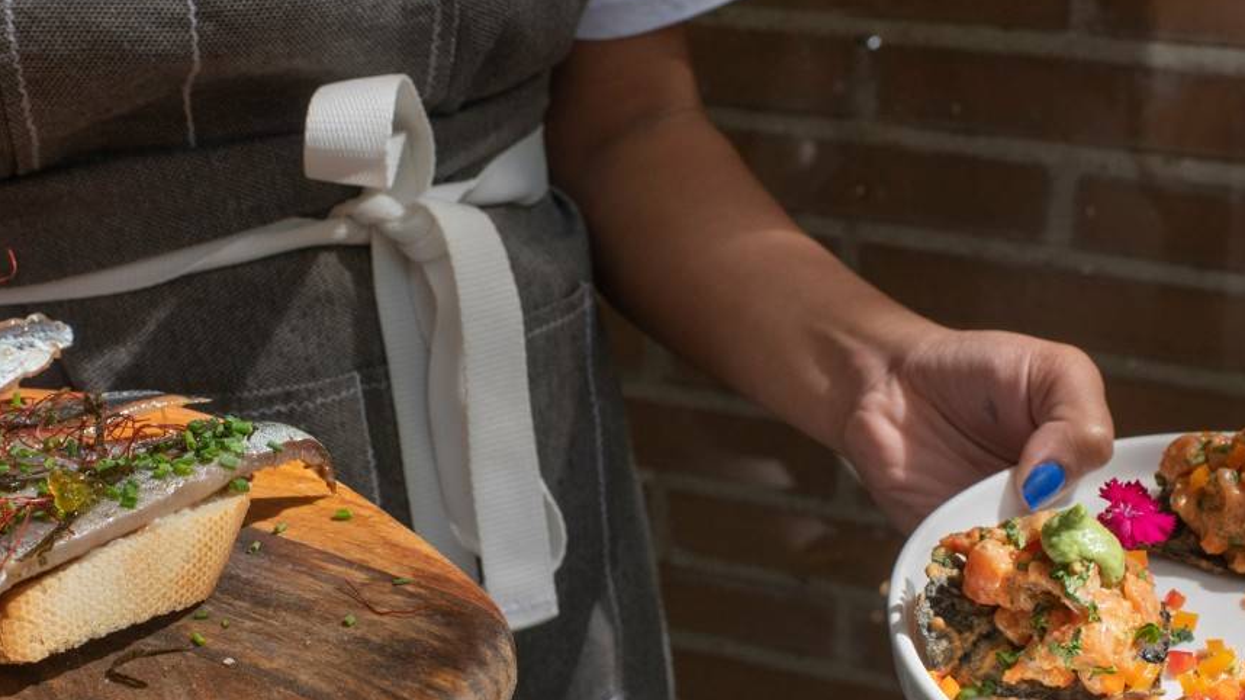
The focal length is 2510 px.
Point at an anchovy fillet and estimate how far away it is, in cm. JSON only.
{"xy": [74, 539], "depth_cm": 68.6}
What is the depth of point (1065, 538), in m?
0.730
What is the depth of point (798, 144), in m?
1.025
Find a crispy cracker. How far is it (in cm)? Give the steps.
Position in the image: (983, 639)
Edge pixels: (914, 615), (1139, 699)
Size in pixels = sqrt((1139 - 914)^2 + (699 - 615)^2) = 240 px
Actual size ≈ 7.0 cm
Distance = focal length * actual size / size in pixels = 2510 * 7.0 / 240 = 73.2 cm
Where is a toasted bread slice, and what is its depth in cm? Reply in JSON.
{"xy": [115, 583], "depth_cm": 67.1}
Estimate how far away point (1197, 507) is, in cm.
78.0
